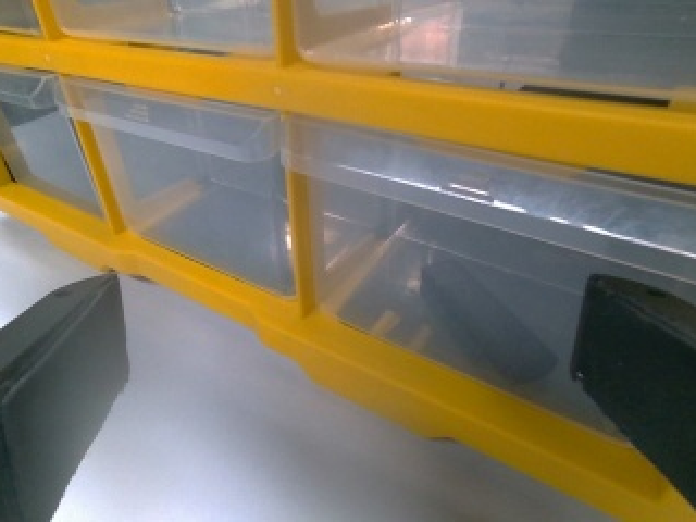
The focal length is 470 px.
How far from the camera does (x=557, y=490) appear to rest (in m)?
0.155

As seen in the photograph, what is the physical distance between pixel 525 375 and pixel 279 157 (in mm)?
101

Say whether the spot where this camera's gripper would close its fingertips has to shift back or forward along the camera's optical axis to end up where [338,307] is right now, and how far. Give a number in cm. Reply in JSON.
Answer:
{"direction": "forward", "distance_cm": 6.3}

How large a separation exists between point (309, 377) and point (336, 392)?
0.012 metres

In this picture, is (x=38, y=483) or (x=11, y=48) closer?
(x=38, y=483)

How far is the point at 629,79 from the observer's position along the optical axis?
0.300 feet

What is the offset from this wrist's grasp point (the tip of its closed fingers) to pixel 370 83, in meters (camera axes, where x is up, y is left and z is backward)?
(0.050, -0.007, -0.004)

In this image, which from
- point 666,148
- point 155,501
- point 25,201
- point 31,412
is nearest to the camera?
point 31,412

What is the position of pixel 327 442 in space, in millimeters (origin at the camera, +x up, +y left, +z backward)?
(-64, 8, -167)

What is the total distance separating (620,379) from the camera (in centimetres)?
8.7

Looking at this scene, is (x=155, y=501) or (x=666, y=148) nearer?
(x=666, y=148)

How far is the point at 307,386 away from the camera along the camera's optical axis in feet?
0.614

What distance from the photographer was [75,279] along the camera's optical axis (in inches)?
9.65

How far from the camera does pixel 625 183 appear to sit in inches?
4.03

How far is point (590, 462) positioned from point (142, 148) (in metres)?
0.195

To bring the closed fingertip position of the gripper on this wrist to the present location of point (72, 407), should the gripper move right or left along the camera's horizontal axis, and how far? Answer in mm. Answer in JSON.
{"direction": "left", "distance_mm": 42}

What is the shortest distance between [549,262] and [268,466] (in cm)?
11.1

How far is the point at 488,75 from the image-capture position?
109 mm

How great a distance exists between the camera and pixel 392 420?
0.570 feet

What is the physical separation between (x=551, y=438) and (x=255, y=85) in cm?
13.4

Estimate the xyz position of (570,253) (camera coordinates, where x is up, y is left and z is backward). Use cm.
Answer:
(0.2, -4.7, -10.4)

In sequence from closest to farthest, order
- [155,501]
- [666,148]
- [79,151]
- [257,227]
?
[666,148] < [155,501] < [257,227] < [79,151]

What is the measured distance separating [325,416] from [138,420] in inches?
2.82

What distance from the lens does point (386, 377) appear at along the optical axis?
0.535ft

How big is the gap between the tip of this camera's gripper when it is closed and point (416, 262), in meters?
0.041

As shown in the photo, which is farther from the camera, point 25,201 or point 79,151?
point 25,201

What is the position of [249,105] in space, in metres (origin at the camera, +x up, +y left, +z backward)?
(0.047, 0.030, -0.142)
